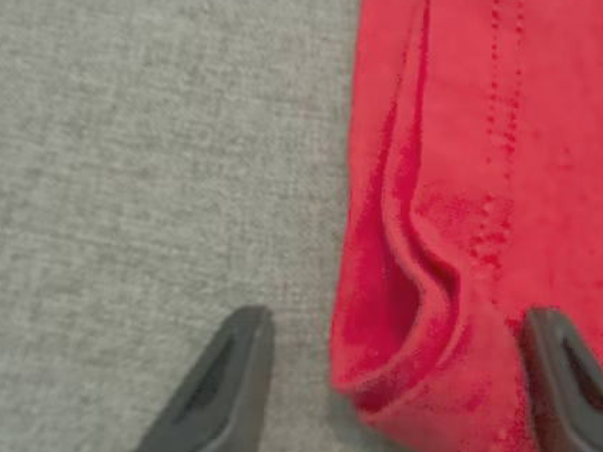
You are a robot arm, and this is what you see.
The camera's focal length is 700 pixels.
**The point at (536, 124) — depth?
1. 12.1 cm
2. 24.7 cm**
1

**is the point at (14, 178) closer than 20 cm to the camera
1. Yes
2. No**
1

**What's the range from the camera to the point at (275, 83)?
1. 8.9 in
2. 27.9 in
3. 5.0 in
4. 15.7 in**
3

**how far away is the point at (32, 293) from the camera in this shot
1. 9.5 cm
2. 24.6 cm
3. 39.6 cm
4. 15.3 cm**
1

